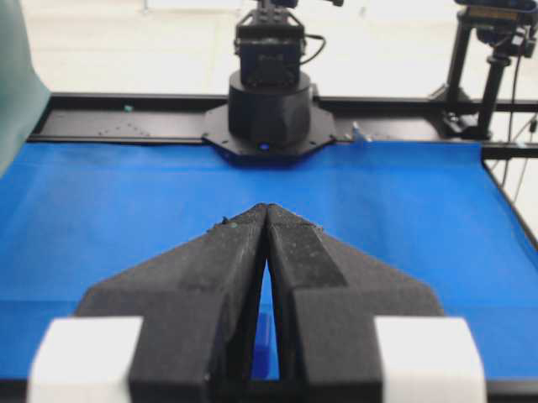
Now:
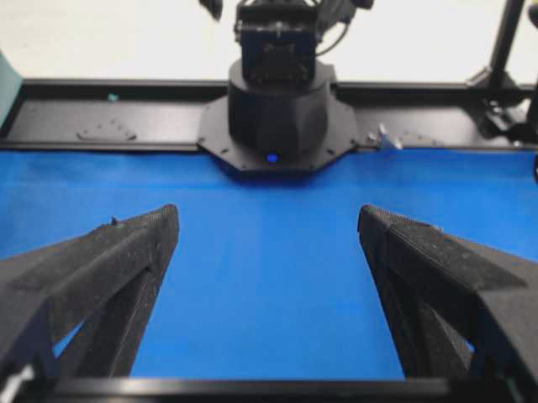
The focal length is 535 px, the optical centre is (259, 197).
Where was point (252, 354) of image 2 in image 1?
hidden
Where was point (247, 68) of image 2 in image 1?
[244, 74]
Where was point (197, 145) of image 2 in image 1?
[201, 139]
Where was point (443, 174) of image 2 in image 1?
[406, 161]
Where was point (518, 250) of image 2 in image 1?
[465, 214]
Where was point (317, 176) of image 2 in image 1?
[301, 162]
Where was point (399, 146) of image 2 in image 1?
[370, 140]
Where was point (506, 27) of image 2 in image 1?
[458, 49]
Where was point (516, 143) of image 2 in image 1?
[468, 141]
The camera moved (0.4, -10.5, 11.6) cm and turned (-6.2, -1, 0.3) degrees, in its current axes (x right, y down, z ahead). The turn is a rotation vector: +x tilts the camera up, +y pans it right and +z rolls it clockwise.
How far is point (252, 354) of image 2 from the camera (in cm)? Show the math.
In image 1: hidden, so can't triangulate
Depth by eye ≈ 44.2 cm
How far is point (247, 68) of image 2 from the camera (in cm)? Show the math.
In image 1: (244, 74)
Lens distortion: small
With the camera's turn undone = (244, 74) rotated by (6.2, 1, -0.3) degrees = (252, 11)
Parallax in y = 11 − 68 = -57 px
Pixels from centre = 11 − 197 = -186 px
Depth = (focal length × move down − pixels from centre × move ahead) ÷ parallax = (535 × (-10.5) − (-186) × 11.6) ÷ (-57) = (-5617.5 − (-2157.6)) ÷ (-57) = -3459.9 ÷ (-57) = 60.7 cm
